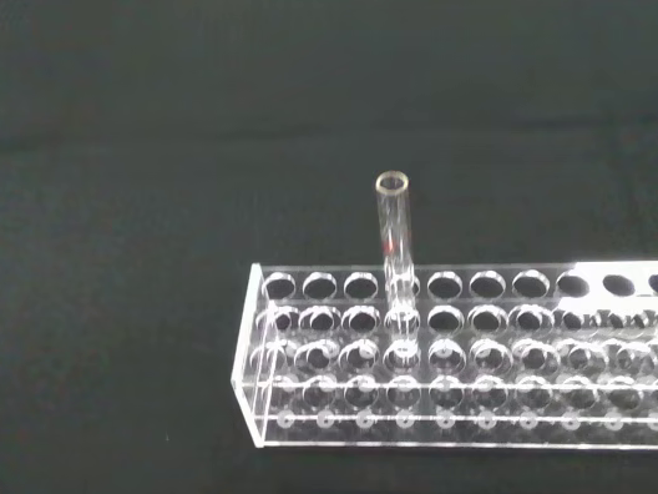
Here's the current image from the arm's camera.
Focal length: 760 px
**Question:** For this image, determine the depth of the surface at x=381, y=119. Give it in mm. Tell me briefly.
**Answer:** About 646 mm from the camera.

**Question:** For this image, determine the depth of the tube near x=395, y=251. Give it in mm. Tell me briefly.
**Answer:** About 406 mm from the camera.

**Question:** For this image, determine the depth of the rack near x=476, y=354. Give it in mm. Tell me briefly.
**Answer:** About 425 mm from the camera.

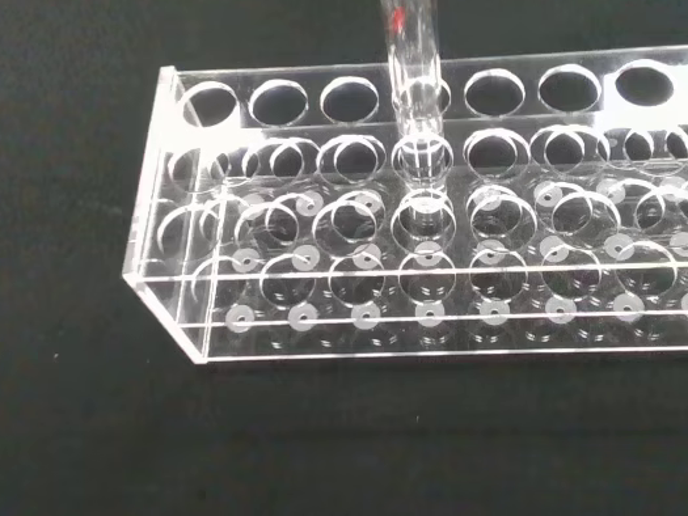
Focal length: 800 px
**Question:** For this image, determine the depth of the test tube near x=406, y=41. Give it in mm. Tell me briefly.
**Answer:** About 234 mm from the camera.

**Question:** For this image, determine the depth of the surface at x=1, y=470. Give it in mm. Tell me briefly.
**Answer:** About 299 mm from the camera.

**Question:** For this image, determine the depth of the surface at x=161, y=400. Give it in mm. Tell me briefly.
**Answer:** About 303 mm from the camera.

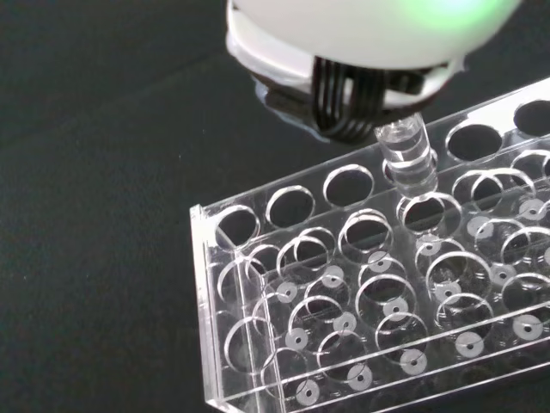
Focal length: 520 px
**Question:** For this image, determine the depth of the surface at x=226, y=311. Give it in mm. Tell me briefly.
**Answer:** About 196 mm from the camera.

**Question:** For this image, determine the depth of the surface at x=46, y=175. Give it in mm. Tell me briefly.
**Answer:** About 385 mm from the camera.

**Question:** For this image, determine the depth of the surface at x=471, y=72. Give it in mm. Tell me briefly.
**Answer:** About 303 mm from the camera.

